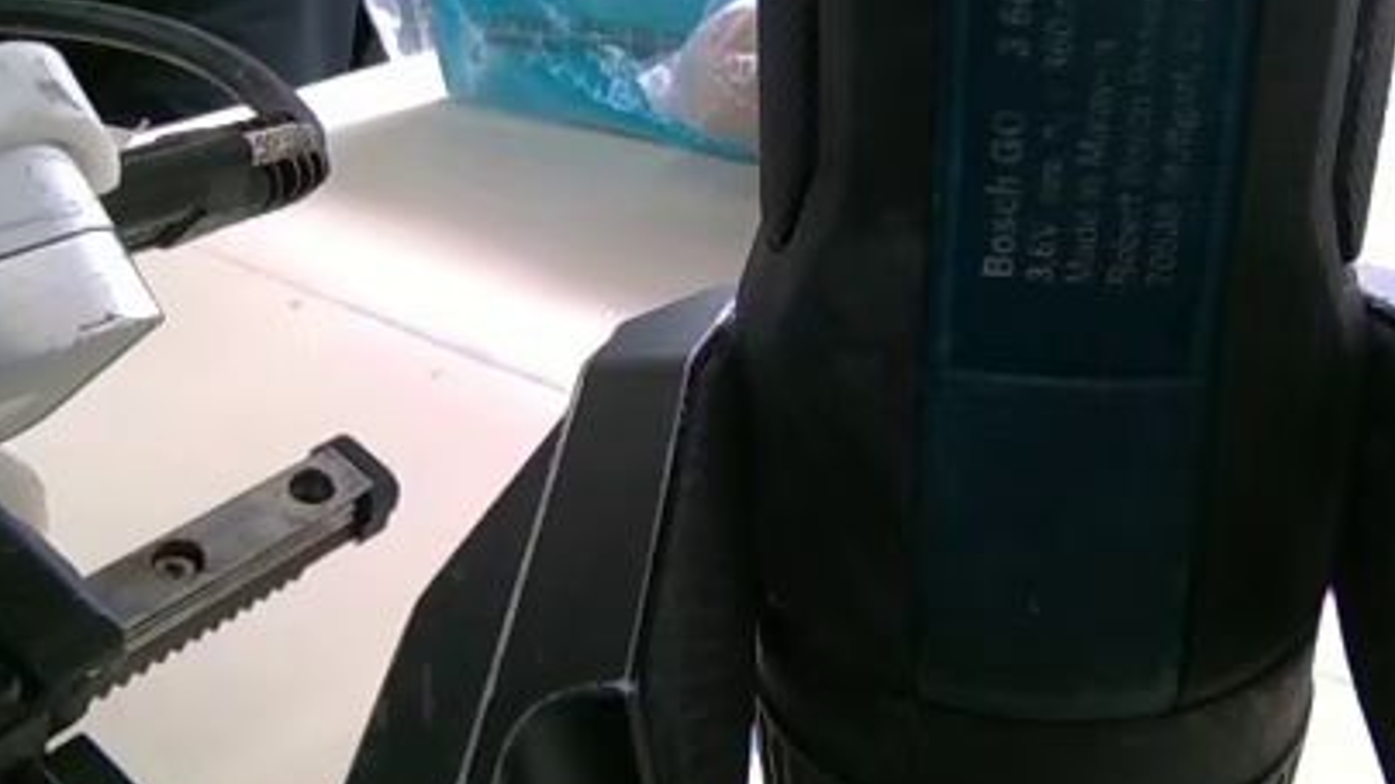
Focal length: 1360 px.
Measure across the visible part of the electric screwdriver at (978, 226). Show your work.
Physical span: about 3.2 cm
Endpoints: (766, 222), (1360, 234)
Span in pixels = sqrt((1360 - 766)^2 + (234 - 222)^2) = 594 px
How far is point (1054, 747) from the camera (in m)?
0.078
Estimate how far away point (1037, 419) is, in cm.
7.1
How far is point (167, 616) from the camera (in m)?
0.152
